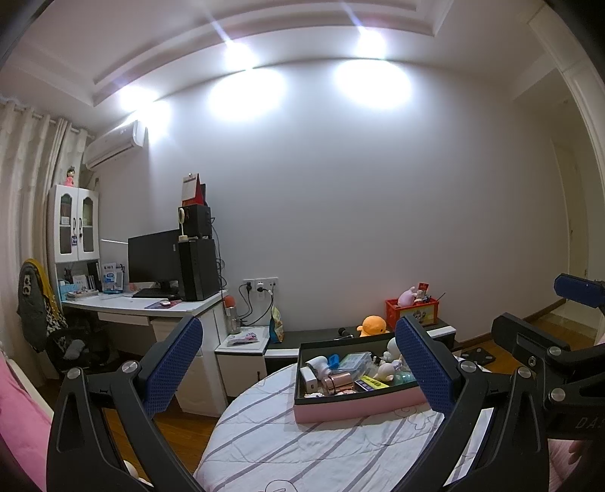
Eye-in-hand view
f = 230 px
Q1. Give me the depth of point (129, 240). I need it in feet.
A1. 4.9

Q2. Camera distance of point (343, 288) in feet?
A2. 5.1

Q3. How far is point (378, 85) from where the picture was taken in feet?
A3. 4.9

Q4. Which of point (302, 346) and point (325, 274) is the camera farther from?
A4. point (325, 274)

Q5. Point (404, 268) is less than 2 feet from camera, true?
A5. No

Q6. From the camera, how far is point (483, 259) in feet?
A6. 4.8

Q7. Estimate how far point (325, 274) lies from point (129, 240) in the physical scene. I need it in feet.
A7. 5.0

